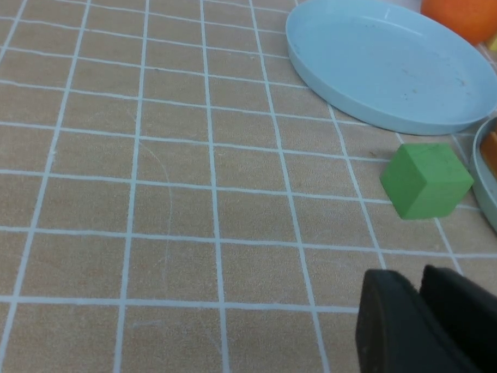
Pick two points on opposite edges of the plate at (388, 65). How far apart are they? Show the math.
True size ≈ 17.7 cm
Edge pixels: (286, 23), (493, 109)
Apparent size = √((493 - 286)² + (109 - 23)²) = 224 px
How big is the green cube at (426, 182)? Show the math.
True size ≈ 5.3 cm
Edge pixels: (400, 145), (448, 214)
Apparent size = √((448 - 400)² + (214 - 145)²) = 84 px
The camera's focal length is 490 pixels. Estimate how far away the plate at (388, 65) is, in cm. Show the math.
Depth = focal length × true size / apparent size = 490 × 17.7 / 224 = 38.7 cm
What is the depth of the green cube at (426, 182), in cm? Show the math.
Depth = focal length × true size / apparent size = 490 × 5.3 / 84 = 30.9 cm
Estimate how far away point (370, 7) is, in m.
0.472
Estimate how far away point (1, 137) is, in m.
0.281
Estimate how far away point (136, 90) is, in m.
0.336
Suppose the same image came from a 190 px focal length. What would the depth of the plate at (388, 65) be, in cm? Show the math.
Depth = focal length × true size / apparent size = 190 × 17.7 / 224 = 15.0 cm
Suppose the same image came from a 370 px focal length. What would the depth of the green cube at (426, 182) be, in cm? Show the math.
Depth = focal length × true size / apparent size = 370 × 5.3 / 84 = 23.3 cm
